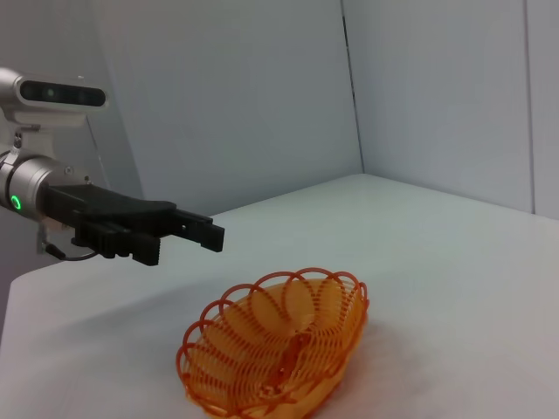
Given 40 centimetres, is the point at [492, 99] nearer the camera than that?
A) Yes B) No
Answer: B
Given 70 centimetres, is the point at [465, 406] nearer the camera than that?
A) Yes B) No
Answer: A
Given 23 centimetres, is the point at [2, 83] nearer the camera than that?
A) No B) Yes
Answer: A
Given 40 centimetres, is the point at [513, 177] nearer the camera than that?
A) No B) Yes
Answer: A
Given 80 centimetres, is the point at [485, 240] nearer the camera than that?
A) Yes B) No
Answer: A
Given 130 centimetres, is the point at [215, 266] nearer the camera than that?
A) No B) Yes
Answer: B
